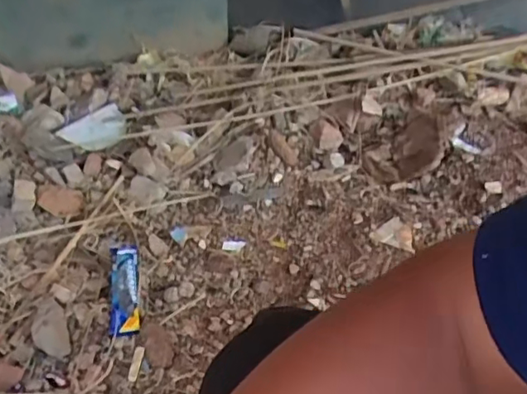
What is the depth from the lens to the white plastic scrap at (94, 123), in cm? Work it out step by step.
Edges: (56, 135), (116, 105)
Physical size across the line of sight ≈ 16.4 cm
Size in pixels = sqrt((116 - 56)^2 + (135 - 105)^2) = 67 px
Focal length ≈ 560 px
Depth = focal length * physical size / size in pixels = 560 * 16.4 / 67 = 137.1 cm
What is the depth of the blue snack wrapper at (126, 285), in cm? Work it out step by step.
Edges: (125, 246), (124, 335)
Physical size across the line of sight ≈ 15.4 cm
Size in pixels = sqrt((125 - 124)^2 + (335 - 246)^2) = 89 px
Depth = focal length * physical size / size in pixels = 560 * 15.4 / 89 = 96.9 cm
